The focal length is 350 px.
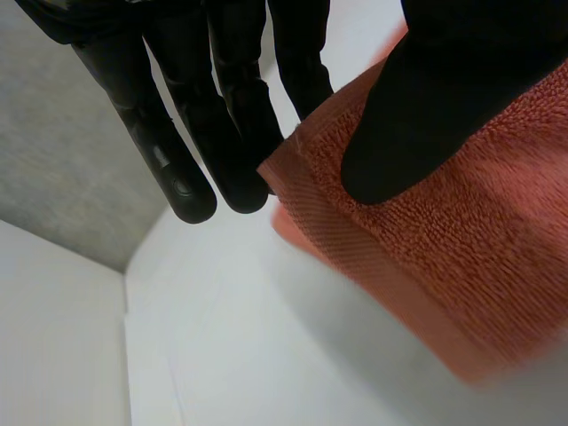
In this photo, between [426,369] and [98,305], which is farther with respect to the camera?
[98,305]

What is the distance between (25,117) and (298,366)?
1.874 feet

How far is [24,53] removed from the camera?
0.515 meters

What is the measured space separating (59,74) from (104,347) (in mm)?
420

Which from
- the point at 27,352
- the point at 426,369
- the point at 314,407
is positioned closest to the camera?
the point at 426,369

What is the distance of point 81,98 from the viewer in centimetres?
56.3

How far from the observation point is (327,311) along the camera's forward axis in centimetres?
26.3

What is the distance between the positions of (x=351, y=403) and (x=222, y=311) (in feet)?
0.574

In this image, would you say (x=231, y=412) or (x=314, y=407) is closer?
(x=314, y=407)

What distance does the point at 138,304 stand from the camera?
532 mm

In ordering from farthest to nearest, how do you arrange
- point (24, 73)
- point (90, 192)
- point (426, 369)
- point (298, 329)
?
point (90, 192) → point (24, 73) → point (298, 329) → point (426, 369)

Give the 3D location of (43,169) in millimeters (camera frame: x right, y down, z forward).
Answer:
(-401, -78, 573)

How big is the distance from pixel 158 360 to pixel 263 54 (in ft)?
1.814

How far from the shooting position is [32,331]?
0.412m

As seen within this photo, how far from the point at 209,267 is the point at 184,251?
0.102m

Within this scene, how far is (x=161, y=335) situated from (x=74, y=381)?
0.336 ft

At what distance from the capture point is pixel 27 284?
47.5 cm

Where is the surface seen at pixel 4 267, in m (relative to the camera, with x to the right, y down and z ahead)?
(-0.386, 0.071, 0.475)

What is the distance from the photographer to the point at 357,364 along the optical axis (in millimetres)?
226

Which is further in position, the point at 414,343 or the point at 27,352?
the point at 27,352

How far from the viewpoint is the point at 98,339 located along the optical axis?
47.0 centimetres

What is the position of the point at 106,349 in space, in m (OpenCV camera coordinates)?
(-0.239, 0.179, 0.463)

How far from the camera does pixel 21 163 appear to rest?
1.832 feet
